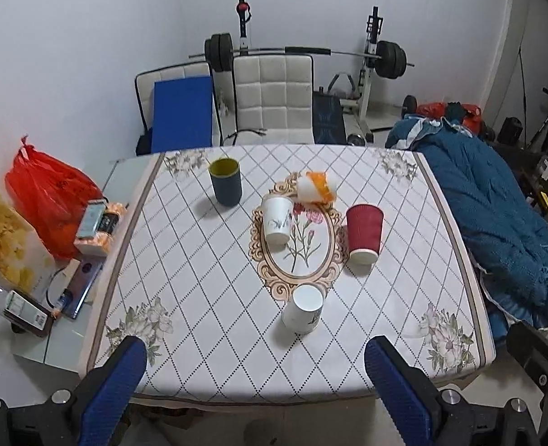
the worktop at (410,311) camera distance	20.1 in
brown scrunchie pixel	not in the image
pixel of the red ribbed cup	(364,233)
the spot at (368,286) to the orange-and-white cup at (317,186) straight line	10.0 in
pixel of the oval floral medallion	(299,243)
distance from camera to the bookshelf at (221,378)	not in frame
